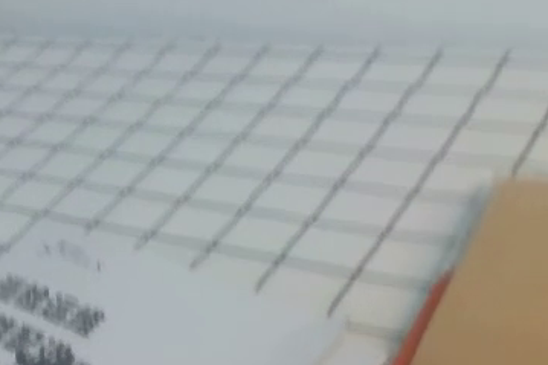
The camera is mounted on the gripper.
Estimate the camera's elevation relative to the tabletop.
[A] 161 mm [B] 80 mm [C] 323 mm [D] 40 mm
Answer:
[C]
